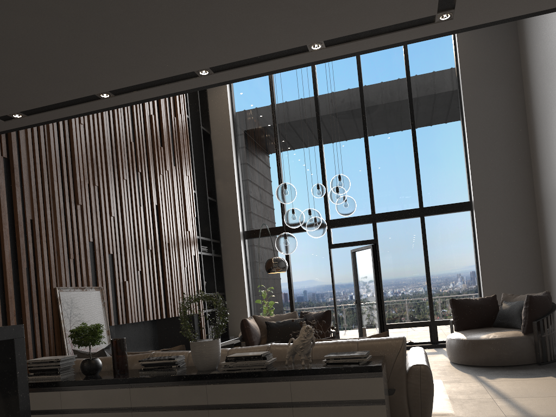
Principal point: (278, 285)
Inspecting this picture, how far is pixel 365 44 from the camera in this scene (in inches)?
114

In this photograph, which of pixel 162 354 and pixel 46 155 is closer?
pixel 162 354

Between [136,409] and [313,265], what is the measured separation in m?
6.26

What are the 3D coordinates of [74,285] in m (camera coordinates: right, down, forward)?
(-2.11, 0.00, 4.92)

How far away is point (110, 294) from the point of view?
216 inches

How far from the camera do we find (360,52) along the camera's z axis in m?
3.00

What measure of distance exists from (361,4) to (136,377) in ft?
8.71

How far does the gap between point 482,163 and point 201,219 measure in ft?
16.8

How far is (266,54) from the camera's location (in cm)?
292

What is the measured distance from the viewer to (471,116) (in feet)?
26.9

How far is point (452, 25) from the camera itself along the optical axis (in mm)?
2770

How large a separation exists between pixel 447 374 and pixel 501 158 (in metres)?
4.27

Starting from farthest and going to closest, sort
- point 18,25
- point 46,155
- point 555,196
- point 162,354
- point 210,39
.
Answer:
point 555,196 > point 46,155 > point 162,354 > point 210,39 > point 18,25

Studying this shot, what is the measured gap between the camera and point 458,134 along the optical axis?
8504 millimetres

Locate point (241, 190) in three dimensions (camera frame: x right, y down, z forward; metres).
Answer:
(-0.72, -1.92, 9.54)

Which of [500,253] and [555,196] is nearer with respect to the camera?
[555,196]

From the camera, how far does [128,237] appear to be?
19.6 feet

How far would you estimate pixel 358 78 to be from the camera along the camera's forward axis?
29.4 feet

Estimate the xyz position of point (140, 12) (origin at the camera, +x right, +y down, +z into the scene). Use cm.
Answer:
(-69, -137, 238)

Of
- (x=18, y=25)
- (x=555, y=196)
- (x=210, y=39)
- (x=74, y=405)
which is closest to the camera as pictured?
(x=18, y=25)

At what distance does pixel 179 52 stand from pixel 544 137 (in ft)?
20.9

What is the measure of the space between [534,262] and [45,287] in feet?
24.2

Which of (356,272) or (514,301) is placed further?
(356,272)
